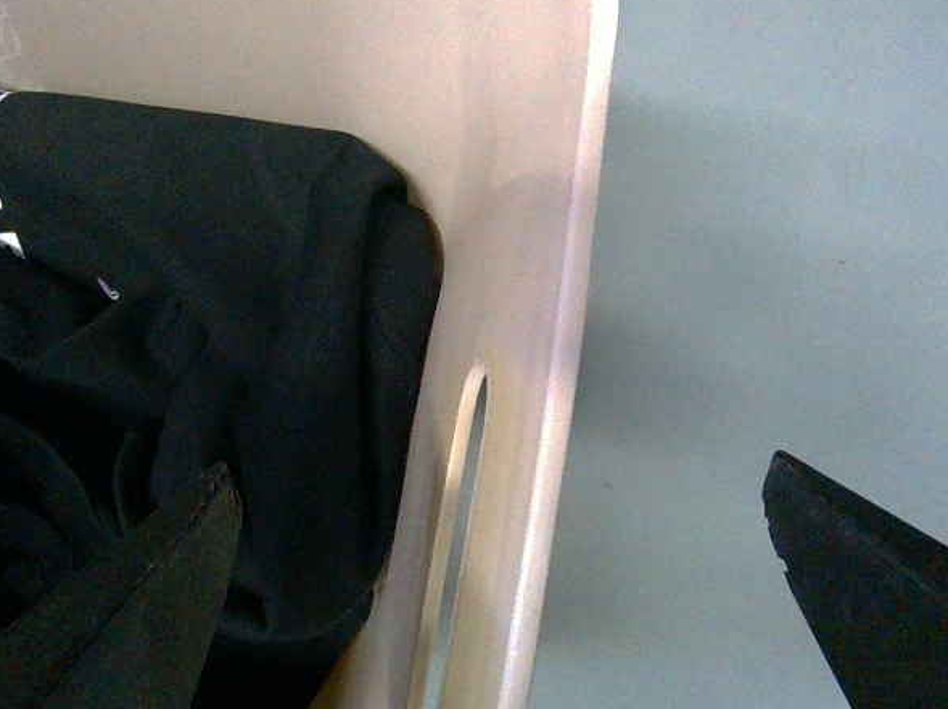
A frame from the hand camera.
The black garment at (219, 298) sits 5 inches from the gripper's fingertips.
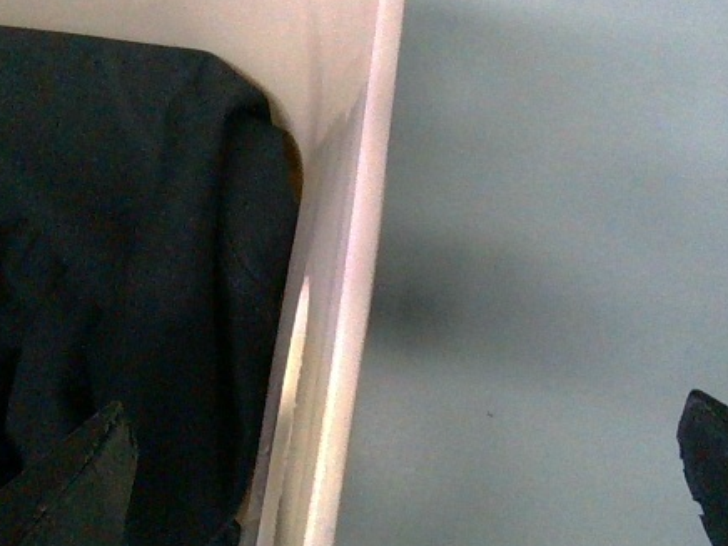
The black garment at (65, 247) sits 6 inches from the gripper's fingertips.
